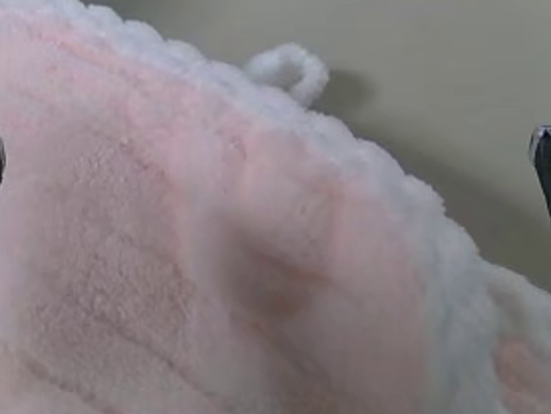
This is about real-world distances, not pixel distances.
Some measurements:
Q1. Say how far the point at (x=384, y=221) is from the point at (x=154, y=96).
A1. About 1.8 in

Q2. Report the depth value at the point at (x=279, y=154).
A2. About 4.7 in

Q3. Find the distance between the point at (x=88, y=303) and the camera.
A3. About 4.8 in

Q4. Give me the depth of the point at (x=193, y=120).
A4. About 5.0 in

Q5. Check whether the distance from the camera to the point at (x=146, y=100) exceeds 7.2 in. (Y/N)
A5. N

Q6. The point at (x=193, y=120) and the point at (x=88, y=303): distance?
A6. About 1.3 in

Q7. camera to the point at (x=154, y=96) distance pls
A7. About 5.1 in

Q8. what depth is the point at (x=237, y=413) at
A8. About 4.5 in

